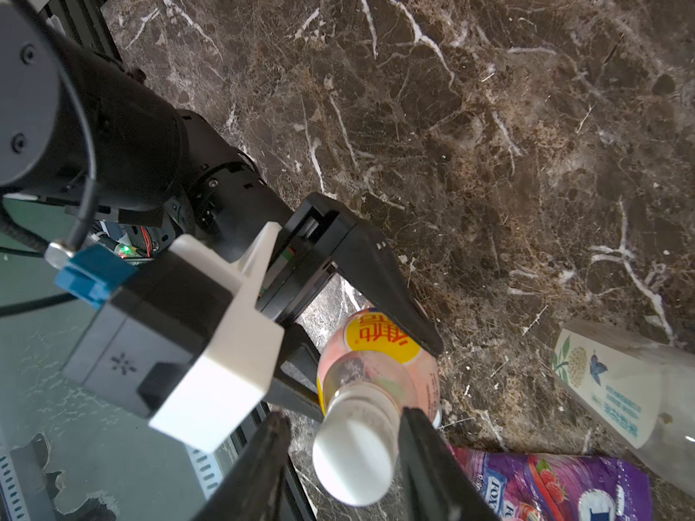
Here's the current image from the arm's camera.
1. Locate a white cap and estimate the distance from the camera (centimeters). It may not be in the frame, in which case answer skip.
(353,455), 10.3 cm
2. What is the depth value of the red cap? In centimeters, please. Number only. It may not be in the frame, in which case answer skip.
skip
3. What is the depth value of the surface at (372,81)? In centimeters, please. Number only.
31.5
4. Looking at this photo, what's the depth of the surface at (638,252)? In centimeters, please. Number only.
25.8
